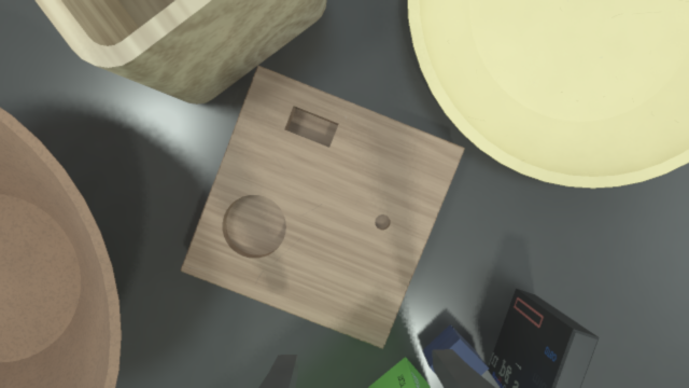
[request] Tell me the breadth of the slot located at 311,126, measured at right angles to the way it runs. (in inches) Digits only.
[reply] 0.4
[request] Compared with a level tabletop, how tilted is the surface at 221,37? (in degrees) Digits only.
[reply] 90
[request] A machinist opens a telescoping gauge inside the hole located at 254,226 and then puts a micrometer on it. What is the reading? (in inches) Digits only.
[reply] 1.0
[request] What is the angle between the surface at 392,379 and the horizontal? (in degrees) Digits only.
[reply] 90
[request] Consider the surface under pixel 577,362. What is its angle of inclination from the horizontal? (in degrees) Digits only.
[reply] 0
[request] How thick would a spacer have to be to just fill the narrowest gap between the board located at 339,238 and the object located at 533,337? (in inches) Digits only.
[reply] 1.9
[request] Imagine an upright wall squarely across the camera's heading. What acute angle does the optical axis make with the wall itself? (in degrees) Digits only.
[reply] 4
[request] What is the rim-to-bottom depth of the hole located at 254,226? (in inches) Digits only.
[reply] 0.3
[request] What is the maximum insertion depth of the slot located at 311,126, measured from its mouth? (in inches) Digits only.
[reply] 0.4
